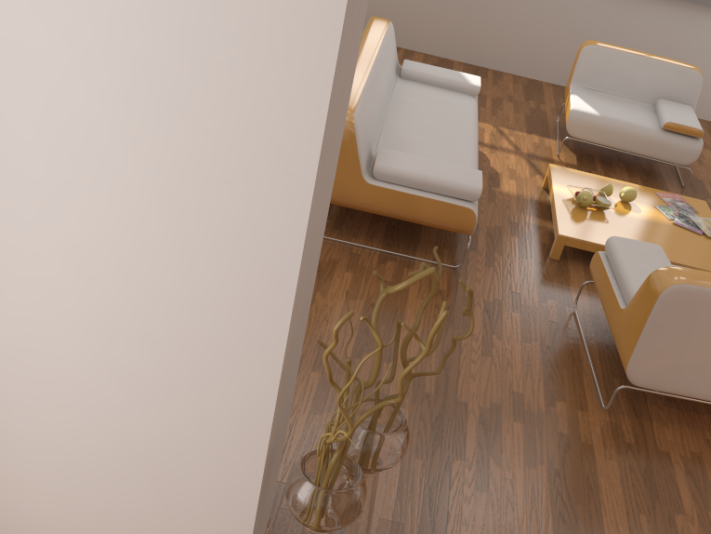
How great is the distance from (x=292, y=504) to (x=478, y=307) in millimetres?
2025

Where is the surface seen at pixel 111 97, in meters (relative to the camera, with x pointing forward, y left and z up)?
(1.56, 0.46, 0.32)

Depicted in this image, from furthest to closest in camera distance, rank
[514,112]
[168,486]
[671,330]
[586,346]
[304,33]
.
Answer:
[514,112] > [586,346] > [671,330] > [168,486] > [304,33]

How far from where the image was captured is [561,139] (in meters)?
6.09

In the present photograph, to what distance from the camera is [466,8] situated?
7.14 m

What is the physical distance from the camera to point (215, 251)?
1687 millimetres

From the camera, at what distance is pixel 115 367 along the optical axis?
188 cm

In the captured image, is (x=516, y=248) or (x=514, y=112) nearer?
(x=516, y=248)

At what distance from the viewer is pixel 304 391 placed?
3.07 metres

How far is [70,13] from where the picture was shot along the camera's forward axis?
149 centimetres

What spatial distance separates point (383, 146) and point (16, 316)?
2725mm

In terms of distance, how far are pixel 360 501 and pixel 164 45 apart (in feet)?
3.70

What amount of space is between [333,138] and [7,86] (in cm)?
63

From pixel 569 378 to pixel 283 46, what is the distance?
2408 millimetres

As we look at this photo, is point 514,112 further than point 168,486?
Yes

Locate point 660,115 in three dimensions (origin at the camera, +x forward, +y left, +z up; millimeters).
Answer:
(5666, -2094, 1037)

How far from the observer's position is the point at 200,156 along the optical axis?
1590mm

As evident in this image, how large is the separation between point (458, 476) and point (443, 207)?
149cm

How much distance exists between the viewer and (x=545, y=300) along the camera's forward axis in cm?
399

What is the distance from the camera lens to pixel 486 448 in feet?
9.77

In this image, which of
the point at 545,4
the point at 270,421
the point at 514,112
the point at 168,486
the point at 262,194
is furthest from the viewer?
the point at 545,4

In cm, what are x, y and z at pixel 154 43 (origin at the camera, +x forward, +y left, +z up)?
(150, 36, 40)

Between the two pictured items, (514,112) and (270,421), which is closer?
(270,421)
